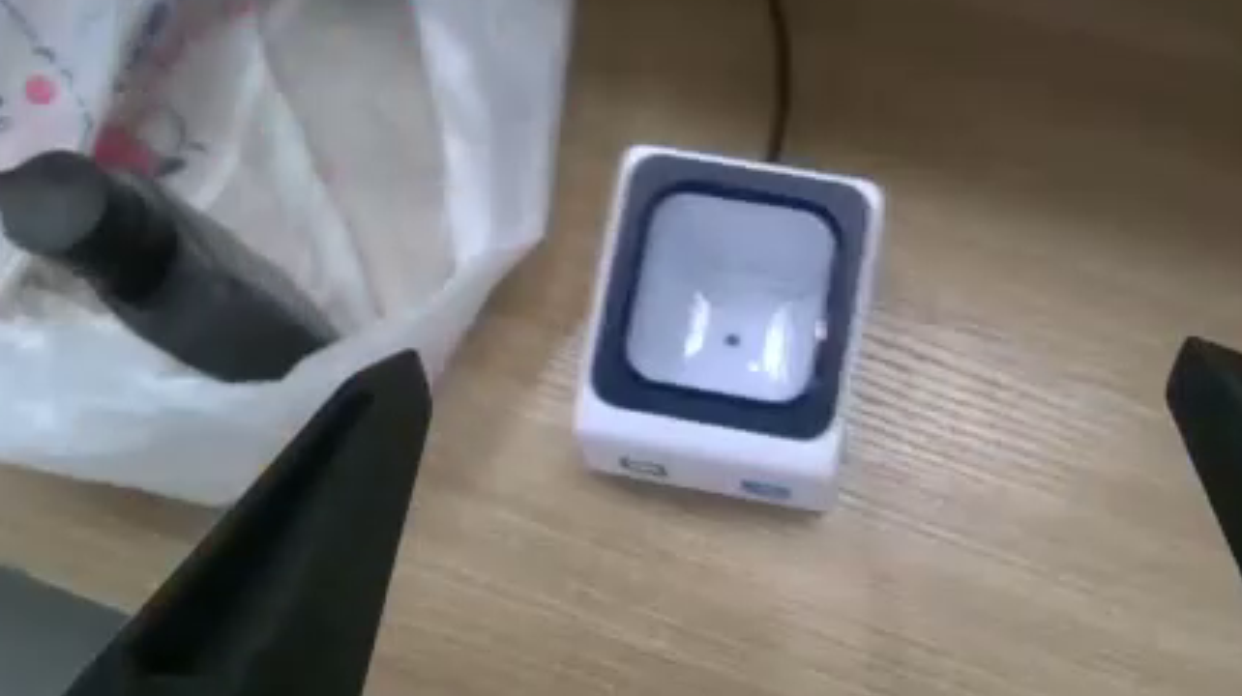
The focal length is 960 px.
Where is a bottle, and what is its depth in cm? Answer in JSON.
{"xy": [143, 268], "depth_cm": 28.1}
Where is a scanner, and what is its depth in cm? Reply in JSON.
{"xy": [729, 329], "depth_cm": 31.8}
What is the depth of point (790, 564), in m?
0.360
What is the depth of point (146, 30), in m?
0.382
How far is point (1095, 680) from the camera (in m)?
0.349
